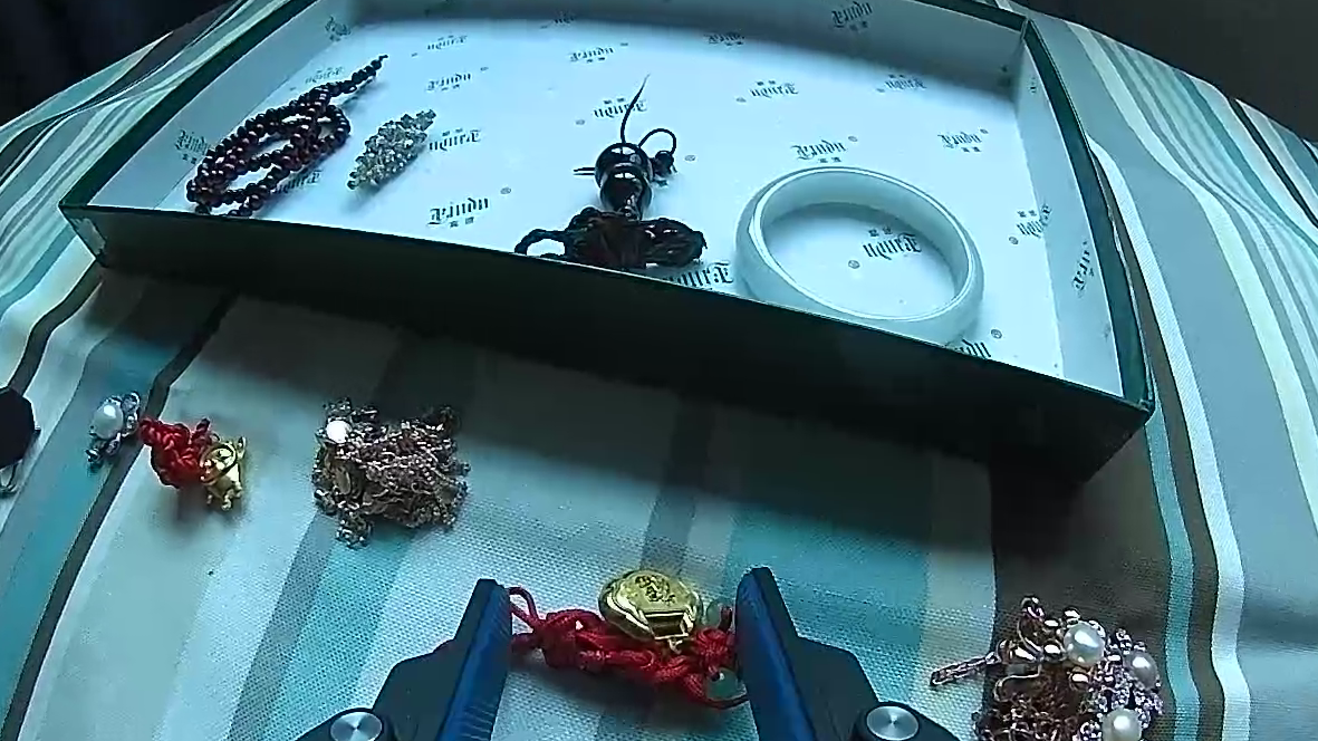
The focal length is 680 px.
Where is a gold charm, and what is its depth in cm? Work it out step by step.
Position in the image: (645, 635)
Opposite edges: (608, 584), (697, 628)
Span in the image = sqrt((697 - 608)^2 + (628 - 584)^2) = 99 px
Actual span: about 1.8 cm
Distance = focal length * actual span / span in the image = 680 * 1.8 / 99 = 12.4 cm
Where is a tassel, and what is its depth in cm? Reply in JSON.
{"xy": [617, 203], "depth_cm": 17.7}
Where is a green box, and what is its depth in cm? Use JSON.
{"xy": [595, 320], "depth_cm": 14.3}
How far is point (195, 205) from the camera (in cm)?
21.3
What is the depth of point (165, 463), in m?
0.14
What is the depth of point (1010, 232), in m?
0.18
